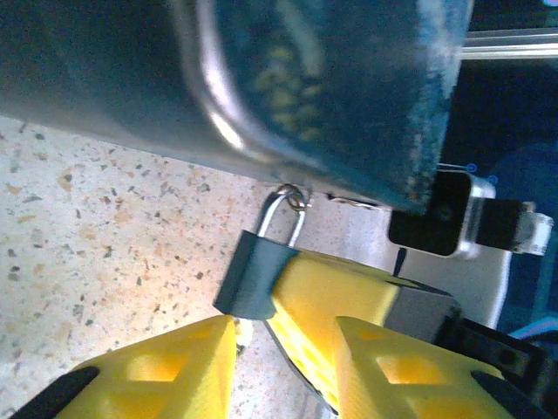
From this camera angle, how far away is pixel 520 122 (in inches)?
25.37

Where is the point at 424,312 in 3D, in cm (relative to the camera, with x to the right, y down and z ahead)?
(5.2, 3.7, 12.0)

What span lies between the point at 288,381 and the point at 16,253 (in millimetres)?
223

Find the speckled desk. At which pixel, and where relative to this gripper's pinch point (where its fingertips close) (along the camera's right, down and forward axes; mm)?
(87,227), offset (-55, -29, 1)

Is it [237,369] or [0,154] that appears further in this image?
[237,369]

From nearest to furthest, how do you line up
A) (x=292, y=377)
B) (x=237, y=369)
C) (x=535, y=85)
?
(x=237, y=369) → (x=292, y=377) → (x=535, y=85)

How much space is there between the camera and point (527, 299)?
0.58 m

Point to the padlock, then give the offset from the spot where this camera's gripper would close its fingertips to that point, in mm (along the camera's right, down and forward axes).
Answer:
(253, 278), offset (-9, -13, 14)

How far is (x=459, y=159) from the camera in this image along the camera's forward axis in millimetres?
677

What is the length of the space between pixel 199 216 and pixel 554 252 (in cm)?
67.8

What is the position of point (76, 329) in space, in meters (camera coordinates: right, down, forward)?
(-0.058, 0.035, 0.097)

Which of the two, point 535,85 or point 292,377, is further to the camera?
point 535,85

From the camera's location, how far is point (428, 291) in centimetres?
12.0

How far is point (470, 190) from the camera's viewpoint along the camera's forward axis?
161 millimetres

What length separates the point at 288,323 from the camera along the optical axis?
0.366ft

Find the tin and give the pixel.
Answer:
[331, 87]

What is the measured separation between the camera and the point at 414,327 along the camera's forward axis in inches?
4.69

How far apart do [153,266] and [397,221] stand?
0.13m

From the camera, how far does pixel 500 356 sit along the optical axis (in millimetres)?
133
